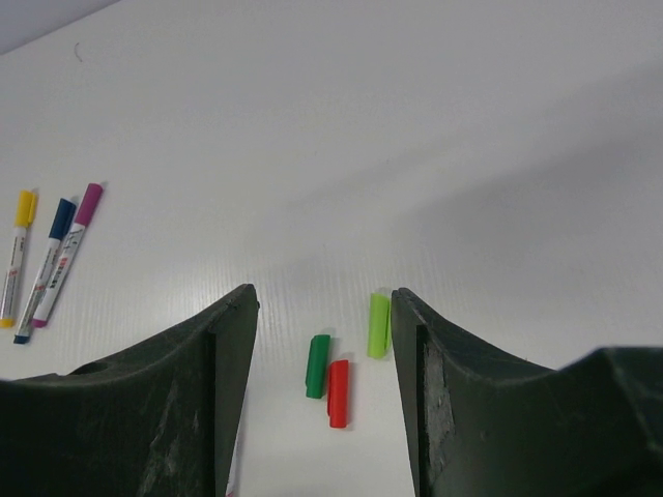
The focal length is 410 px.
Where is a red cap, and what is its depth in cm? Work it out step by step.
Location: (339, 368)
Endpoints: (338, 360), (338, 428)
Size in the image = 428 - 360 = 68 px
True size: about 4.1 cm
Depth = focal length * true size / size in the image = 410 * 4.1 / 68 = 24.7 cm
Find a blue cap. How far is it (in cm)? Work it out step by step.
Location: (65, 209)
Endpoints: (57, 239), (68, 201)
Size in the image = sqrt((68 - 57)^2 + (239 - 201)^2) = 40 px
True size: about 3.8 cm
Depth = focal length * true size / size in the image = 410 * 3.8 / 40 = 39.0 cm
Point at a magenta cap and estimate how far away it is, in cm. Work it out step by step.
Location: (93, 194)
Endpoints: (80, 224), (97, 184)
Size in the image = sqrt((97 - 80)^2 + (224 - 184)^2) = 43 px
True size: about 4.1 cm
Depth = focal length * true size / size in the image = 410 * 4.1 / 43 = 39.1 cm
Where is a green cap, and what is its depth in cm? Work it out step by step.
Location: (316, 368)
Endpoints: (313, 398), (321, 334)
Size in the image = sqrt((321 - 313)^2 + (398 - 334)^2) = 64 px
True size: about 4.1 cm
Depth = focal length * true size / size in the image = 410 * 4.1 / 64 = 26.3 cm
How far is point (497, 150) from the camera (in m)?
0.285
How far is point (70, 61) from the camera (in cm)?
48.0
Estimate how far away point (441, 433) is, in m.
0.082
